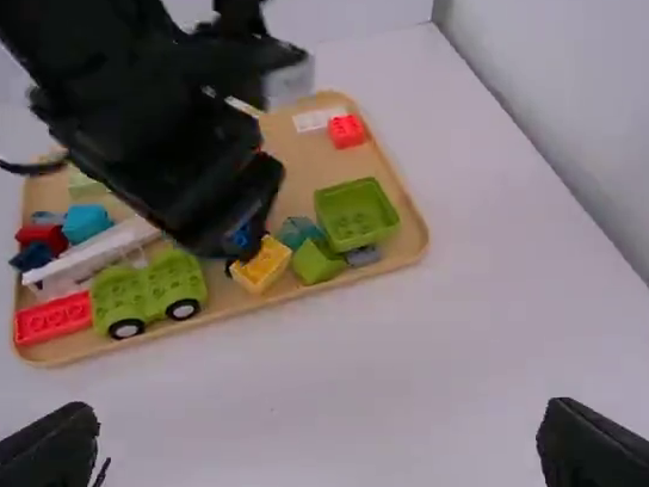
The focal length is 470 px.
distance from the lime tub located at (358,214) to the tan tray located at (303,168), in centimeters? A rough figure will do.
Measured in 3D, the distance from the lime tub located at (358,214) to the tan tray located at (303,168) is 11 centimeters.
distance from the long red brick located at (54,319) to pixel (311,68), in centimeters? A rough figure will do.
Measured in 3D, the distance from the long red brick located at (54,319) to pixel (311,68) is 31 centimeters.
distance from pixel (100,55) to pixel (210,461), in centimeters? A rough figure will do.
Measured in 3D, the distance from pixel (100,55) to pixel (210,461) is 28 centimeters.
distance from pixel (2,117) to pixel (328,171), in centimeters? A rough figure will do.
Measured in 3D, the distance from pixel (2,117) to pixel (328,171) is 43 centimeters.
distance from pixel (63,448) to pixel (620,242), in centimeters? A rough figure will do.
Measured in 3D, the distance from pixel (63,448) to pixel (620,242) is 52 centimeters.
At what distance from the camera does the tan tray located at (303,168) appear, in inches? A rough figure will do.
In camera coordinates, the tan tray located at (303,168) has a depth of 20 inches.
